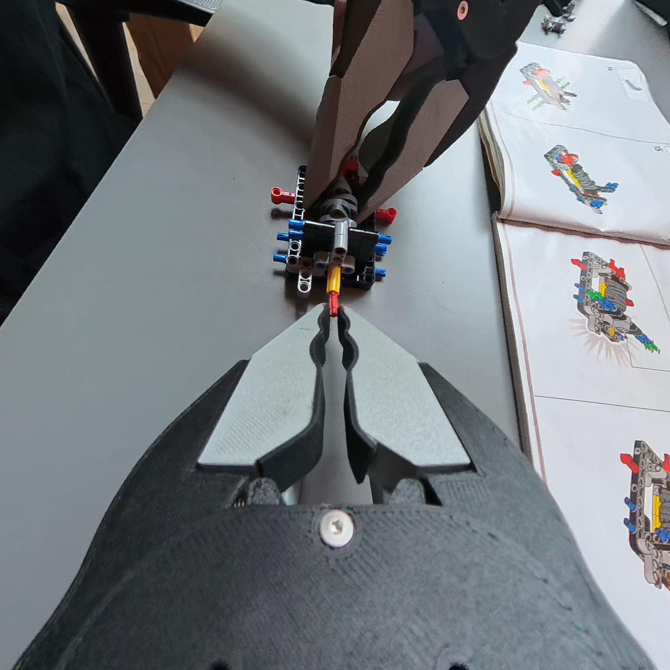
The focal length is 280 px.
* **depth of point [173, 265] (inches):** 6.9
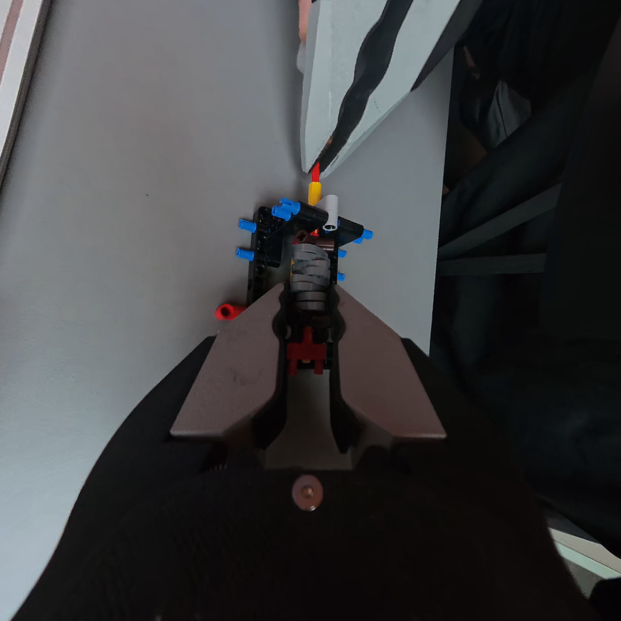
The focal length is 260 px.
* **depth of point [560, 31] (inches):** 9.0
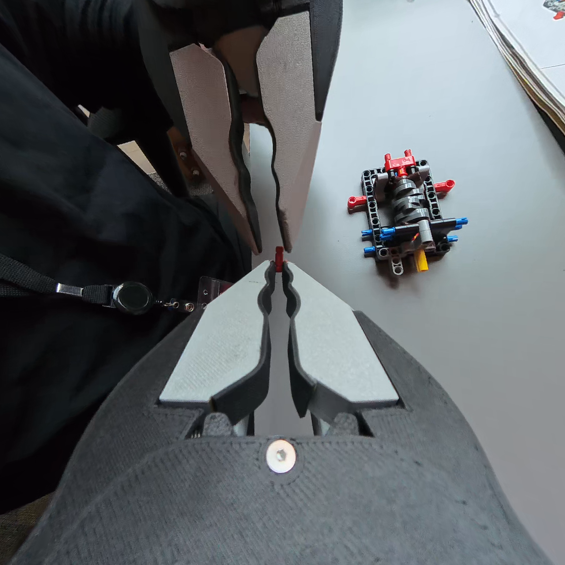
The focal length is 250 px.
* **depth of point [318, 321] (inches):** 3.5
